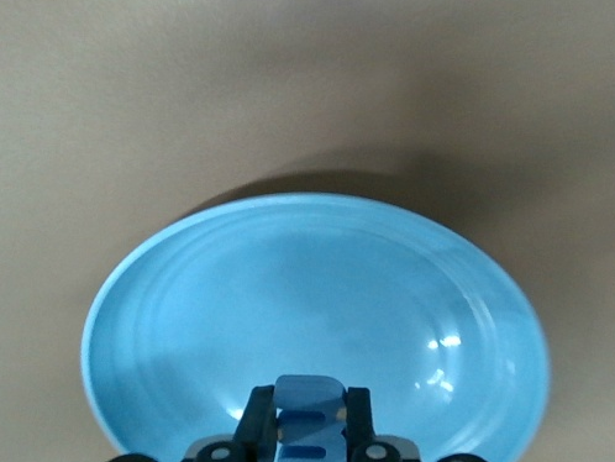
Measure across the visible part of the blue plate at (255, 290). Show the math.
Actual span ≈ 18.2 cm
Opposite edges: (85, 330), (541, 332)
Span in the image = √((541 - 85)² + (332 - 330)²) = 456 px
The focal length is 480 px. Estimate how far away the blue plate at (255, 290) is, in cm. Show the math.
Depth = focal length × actual span / span in the image = 480 × 18.2 / 456 = 19.2 cm
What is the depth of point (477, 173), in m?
0.182
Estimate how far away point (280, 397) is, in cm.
14.7
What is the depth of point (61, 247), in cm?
20.2
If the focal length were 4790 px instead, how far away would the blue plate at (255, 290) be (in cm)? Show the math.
Depth = focal length × actual span / span in the image = 4790 × 18.2 / 456 = 191.2 cm
